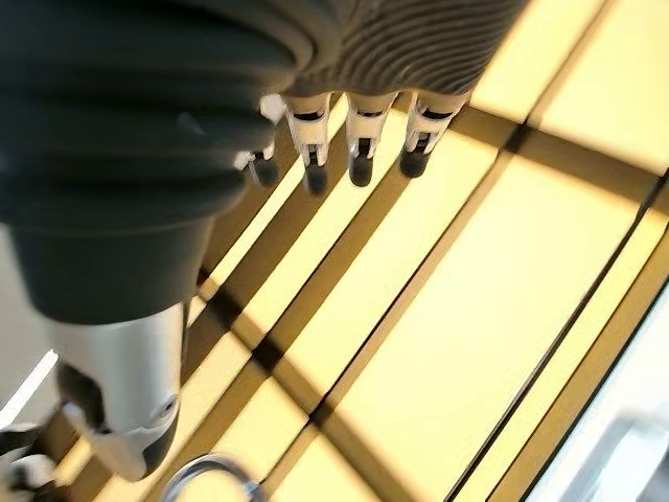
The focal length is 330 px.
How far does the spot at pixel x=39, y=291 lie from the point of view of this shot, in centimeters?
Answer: Around 7cm.
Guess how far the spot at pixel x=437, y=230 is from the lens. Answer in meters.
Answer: Depth: 0.64m.
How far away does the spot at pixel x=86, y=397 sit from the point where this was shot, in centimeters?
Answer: The spot at pixel x=86, y=397 sits about 8cm away.
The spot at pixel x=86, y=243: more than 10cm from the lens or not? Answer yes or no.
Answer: no
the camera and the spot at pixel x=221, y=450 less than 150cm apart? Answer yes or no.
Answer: yes
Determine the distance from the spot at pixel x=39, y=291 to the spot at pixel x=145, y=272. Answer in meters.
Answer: 0.02m
